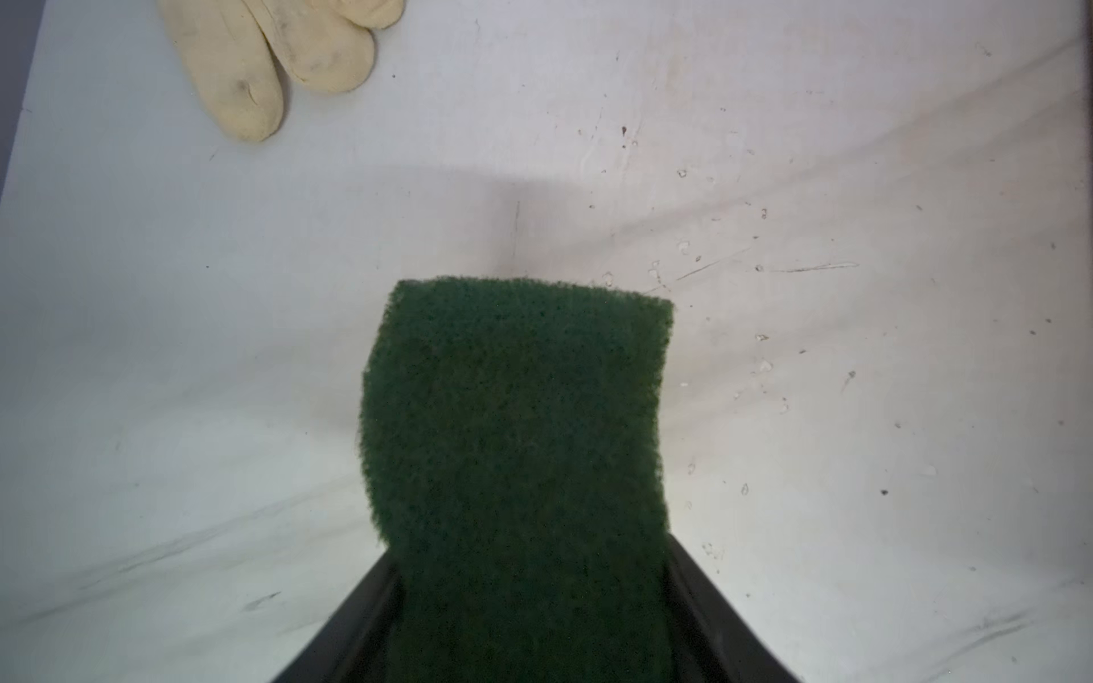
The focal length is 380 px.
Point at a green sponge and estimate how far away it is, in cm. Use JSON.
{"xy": [510, 456], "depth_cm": 8.3}
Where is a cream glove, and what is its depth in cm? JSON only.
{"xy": [316, 34], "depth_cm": 17.2}
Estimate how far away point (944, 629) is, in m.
0.140
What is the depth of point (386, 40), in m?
0.179
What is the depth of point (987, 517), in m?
0.142
